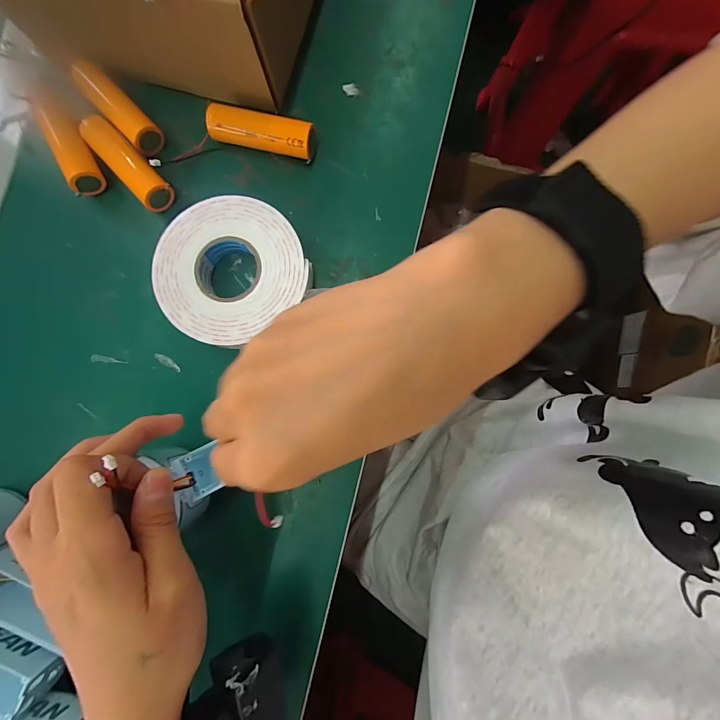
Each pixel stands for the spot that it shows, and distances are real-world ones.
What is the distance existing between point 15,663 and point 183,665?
0.125 m

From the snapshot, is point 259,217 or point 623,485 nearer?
point 623,485

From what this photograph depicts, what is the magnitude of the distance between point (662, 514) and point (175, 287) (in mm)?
269

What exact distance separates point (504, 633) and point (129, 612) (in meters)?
0.165

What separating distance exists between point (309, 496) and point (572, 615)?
0.495 ft

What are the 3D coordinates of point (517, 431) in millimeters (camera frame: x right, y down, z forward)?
(135, 62, 297)

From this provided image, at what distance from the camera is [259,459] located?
0.096 m

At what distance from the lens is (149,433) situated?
180 millimetres

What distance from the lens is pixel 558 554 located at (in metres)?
0.159

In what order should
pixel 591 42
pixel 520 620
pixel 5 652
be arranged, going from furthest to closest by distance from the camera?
1. pixel 591 42
2. pixel 5 652
3. pixel 520 620

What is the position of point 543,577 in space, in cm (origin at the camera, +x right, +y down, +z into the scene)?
(8.6, 10.2, 16.3)

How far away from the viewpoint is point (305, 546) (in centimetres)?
23.1

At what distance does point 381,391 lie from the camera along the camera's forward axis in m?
0.099

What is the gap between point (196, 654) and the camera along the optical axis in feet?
0.500

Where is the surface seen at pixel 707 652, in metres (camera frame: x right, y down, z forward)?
(0.113, 0.095, 0.113)

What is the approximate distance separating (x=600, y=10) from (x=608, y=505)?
0.739 metres

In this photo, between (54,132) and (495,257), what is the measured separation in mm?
307

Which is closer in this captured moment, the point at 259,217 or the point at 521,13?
the point at 259,217

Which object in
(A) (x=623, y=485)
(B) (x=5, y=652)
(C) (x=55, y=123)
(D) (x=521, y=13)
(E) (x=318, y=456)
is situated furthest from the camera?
(D) (x=521, y=13)

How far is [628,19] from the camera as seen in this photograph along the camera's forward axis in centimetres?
49.9

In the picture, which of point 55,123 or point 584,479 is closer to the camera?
point 584,479

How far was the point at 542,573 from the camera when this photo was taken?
16.3 centimetres

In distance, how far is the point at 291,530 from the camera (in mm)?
231
